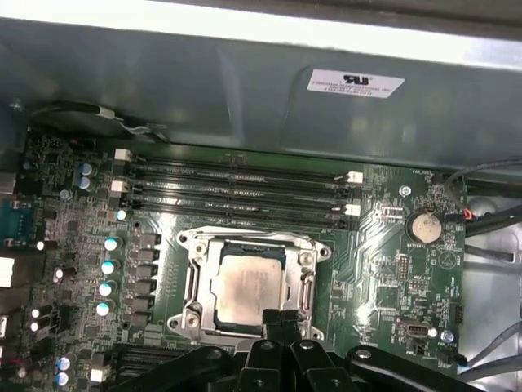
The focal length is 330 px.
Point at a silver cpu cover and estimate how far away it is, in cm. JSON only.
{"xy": [243, 273], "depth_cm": 20.7}
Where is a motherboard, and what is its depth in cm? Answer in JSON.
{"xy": [158, 248], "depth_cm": 21.4}
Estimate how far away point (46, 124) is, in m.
0.181
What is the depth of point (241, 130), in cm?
18.3
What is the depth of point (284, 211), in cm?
21.6
